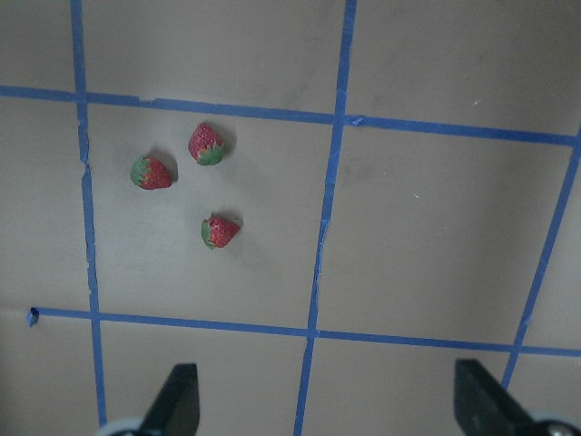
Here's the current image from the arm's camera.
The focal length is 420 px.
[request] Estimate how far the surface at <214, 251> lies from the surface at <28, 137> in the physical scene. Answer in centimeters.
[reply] 21.0 cm
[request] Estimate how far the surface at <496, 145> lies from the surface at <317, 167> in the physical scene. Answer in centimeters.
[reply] 17.4 cm
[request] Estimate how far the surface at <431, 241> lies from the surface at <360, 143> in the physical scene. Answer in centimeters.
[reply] 12.9 cm
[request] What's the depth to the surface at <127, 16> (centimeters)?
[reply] 37.2 cm
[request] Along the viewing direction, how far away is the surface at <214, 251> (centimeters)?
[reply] 44.5 cm
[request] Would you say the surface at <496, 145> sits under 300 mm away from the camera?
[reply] no
